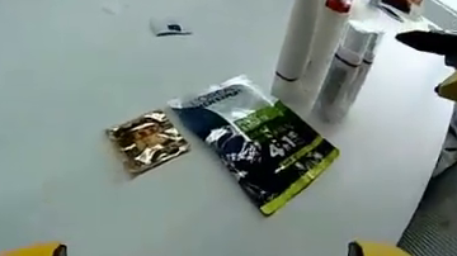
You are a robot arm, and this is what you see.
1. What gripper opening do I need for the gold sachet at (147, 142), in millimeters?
61
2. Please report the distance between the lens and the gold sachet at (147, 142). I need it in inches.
9.9
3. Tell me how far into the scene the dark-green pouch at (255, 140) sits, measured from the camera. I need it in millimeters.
264
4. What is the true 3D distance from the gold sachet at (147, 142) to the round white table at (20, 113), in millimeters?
165
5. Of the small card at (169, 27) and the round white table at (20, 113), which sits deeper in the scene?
small card
